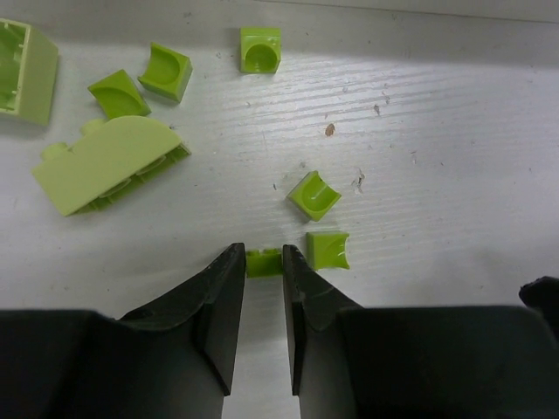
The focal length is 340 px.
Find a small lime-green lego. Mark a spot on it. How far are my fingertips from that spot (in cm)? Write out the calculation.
Where the fingertips would meet: pixel (268, 251), depth: about 14.9 cm
Small lime-green lego: pixel (119, 153), depth: about 11.5 cm
Forward = object depth - fingertip depth = 11.5 - 14.9 = -3.4 cm
Right of the fingertips: about -4.9 cm
Down from the fingertips: about -3.7 cm
Straight-line distance = sqrt(forward^2 + right^2 + down^2) = sqrt((-3.4)^2 + (-4.9)^2 + (-3.7)^2) = 7.0 cm
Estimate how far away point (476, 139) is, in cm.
16.7
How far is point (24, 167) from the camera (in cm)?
14.0
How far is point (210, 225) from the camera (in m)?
0.152
